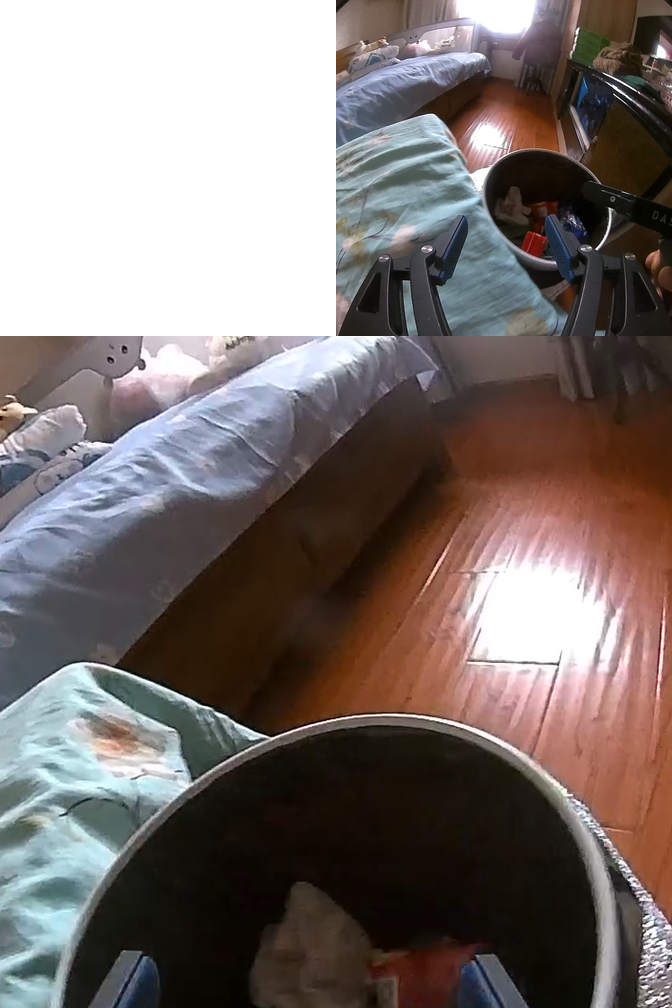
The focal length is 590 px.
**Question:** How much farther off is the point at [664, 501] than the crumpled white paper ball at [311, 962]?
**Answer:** 95.4 cm

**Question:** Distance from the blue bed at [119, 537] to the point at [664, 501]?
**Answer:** 114.6 cm

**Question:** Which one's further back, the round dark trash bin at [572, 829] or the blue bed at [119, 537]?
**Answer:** The blue bed

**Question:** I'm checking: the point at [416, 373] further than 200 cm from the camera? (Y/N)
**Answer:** N

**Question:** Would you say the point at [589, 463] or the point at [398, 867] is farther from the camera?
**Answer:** The point at [589, 463]

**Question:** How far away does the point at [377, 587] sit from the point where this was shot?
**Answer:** 126.3 cm

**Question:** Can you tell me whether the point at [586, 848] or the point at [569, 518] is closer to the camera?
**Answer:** The point at [586, 848]

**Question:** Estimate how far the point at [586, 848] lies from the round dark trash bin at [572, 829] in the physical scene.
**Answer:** 0.8 cm

